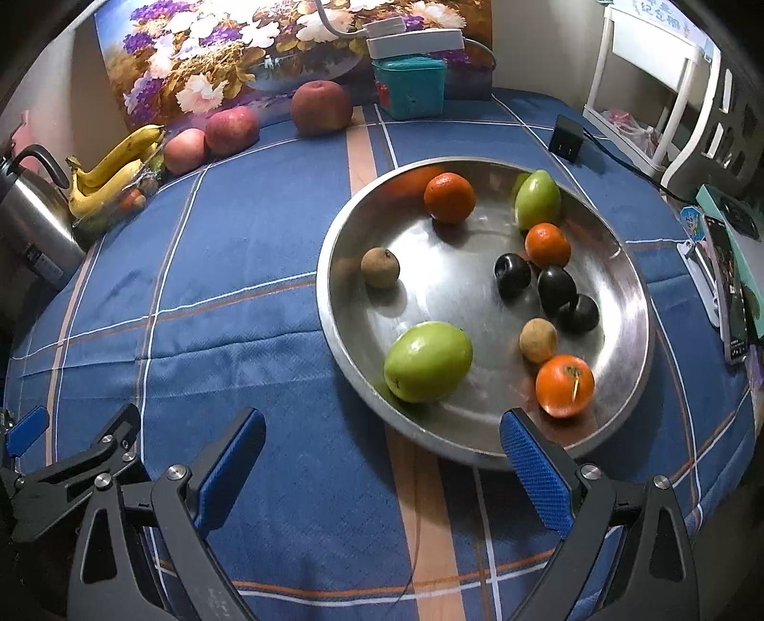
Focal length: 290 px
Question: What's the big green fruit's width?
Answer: 4 cm

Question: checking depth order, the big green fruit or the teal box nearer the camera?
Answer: the big green fruit

